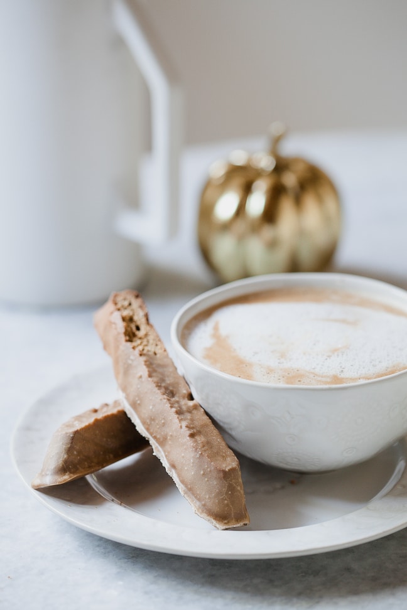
I'm wondering whether the gold pumpkin figurine is less wide than 5 inches. Yes or no? -> Yes.
nearer the camera? the biscotti at pixel (170,413) or the gold pumpkin figurine -> biscotti
For a two-finger grasp, how wide is the biscotti at pixel (170,413) in inches? -> 1.0
